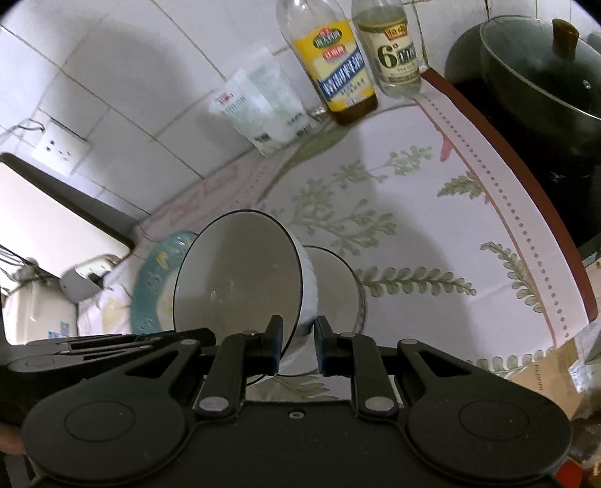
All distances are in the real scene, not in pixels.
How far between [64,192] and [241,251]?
0.456 metres

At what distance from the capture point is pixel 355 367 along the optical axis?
2.92 inches

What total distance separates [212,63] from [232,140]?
0.149 m

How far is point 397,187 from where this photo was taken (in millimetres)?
316

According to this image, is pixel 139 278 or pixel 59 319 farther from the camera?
pixel 59 319

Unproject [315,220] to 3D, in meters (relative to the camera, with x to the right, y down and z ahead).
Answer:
(0.026, -0.052, 0.350)

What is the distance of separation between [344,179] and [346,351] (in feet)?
0.968

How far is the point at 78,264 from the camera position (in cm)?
50.2

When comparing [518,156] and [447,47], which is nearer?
[518,156]

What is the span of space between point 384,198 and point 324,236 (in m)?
0.087

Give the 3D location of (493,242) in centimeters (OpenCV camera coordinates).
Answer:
(21.4, -2.1, 24.6)

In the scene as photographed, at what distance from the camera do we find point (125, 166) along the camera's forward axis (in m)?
0.401

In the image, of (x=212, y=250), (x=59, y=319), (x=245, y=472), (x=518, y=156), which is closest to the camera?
(x=245, y=472)

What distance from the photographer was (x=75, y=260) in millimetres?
491

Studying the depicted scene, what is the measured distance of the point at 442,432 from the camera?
0.142 ft

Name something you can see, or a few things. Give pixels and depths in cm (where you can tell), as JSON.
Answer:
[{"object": "white plastic bag", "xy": [259, 109], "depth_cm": 34.6}, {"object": "glass lid", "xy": [541, 67]}]

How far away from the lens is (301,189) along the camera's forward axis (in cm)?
37.5

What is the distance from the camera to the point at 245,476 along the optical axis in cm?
3.7
